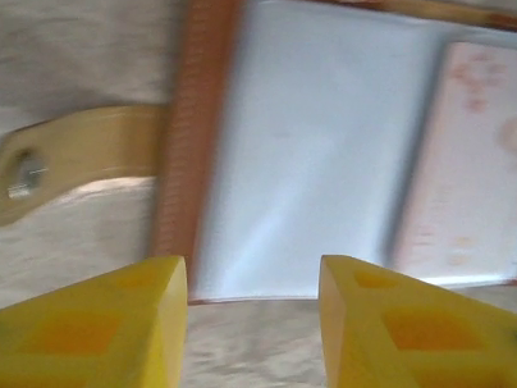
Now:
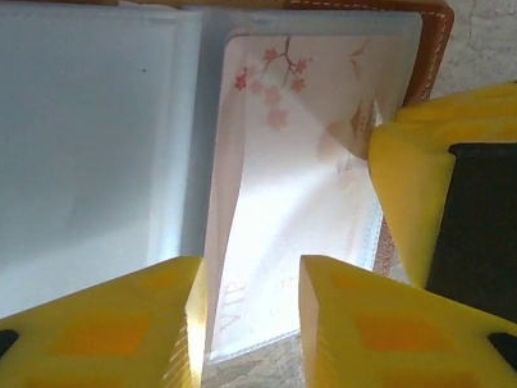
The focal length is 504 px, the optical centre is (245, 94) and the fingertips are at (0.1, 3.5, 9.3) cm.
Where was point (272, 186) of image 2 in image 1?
[463, 155]
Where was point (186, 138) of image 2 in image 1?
[412, 107]
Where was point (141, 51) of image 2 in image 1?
[396, 44]
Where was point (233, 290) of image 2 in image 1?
[424, 233]
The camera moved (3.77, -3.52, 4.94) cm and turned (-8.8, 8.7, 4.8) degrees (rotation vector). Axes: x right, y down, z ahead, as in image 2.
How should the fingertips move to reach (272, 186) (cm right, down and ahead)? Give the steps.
Match in image 1: (463, 155)
Lens distortion: small
Corrected for the turn = (463, 155) rotated by (8.8, -8.7, -4.8) degrees = (377, 62)
Disparity in y = 62 − 186 = -124 px
Pixels from centre = 62 − 94 = -32 px
Depth = (focal length × move down − pixels from centre × move ahead) / disparity = (504 × (-3.52) − (-32) × 4.94) / (-124) = (-1774.08 − (-158.08)) / (-124) = -1616 / (-124) = 13.0 cm
Right of the camera = (x − centre x) × depth / focal length = (272 − 245) × 13.0 / 504 = 0.7 cm
Down from the camera = (y − centre y) × depth / focal length = (186 − 94) × 13.0 / 504 = 2.4 cm
Offset = (right, down, depth) − fingertips = (0.7, 2.4, 13.0) − (0.1, 3.5, 9.3) = (0.6, -1.1, 3.7) cm
Would closing now pinch that exact spot? no
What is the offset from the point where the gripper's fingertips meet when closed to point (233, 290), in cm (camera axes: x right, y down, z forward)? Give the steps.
Match in image 1: (424, 233)
Lens distortion: small
Corrected for the turn = (424, 233) rotated by (8.8, -8.7, -4.8) degrees = (345, 137)
Disparity in y = 137 − 290 = -153 px
Pixels from centre = 137 − 94 = 43 px
Depth = (focal length × move down − pixels from centre × move ahead) / disparity = (504 × (-3.52) − 43 × 4.94) / (-153) = (-1774.08 − 212.42) / (-153) = -1986.5 / (-153) = 13.0 cm
Right of the camera = (x − centre x) × depth / focal length = (233 − 245) × 13.0 / 504 = -0.3 cm
Down from the camera = (y − centre y) × depth / focal length = (290 − 94) × 13.0 / 504 = 5.1 cm
Offset = (right, down, depth) − fingertips = (-0.3, 5.1, 13.0) − (0.1, 3.5, 9.3) = (-0.4, 1.6, 3.7) cm
Would closing now pinch that exact spot? no
